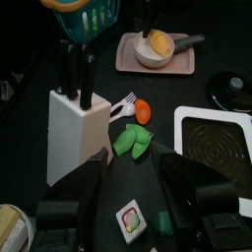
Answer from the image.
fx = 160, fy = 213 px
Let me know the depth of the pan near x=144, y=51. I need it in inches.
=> It's about 18.5 inches away.
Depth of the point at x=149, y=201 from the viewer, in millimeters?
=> I'd say 301 millimeters.
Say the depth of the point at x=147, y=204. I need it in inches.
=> Around 11.8 inches.
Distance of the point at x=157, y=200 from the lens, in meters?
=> That's 0.300 meters.
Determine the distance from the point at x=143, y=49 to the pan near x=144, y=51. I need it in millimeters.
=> ~7 millimeters
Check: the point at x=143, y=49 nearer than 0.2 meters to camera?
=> no
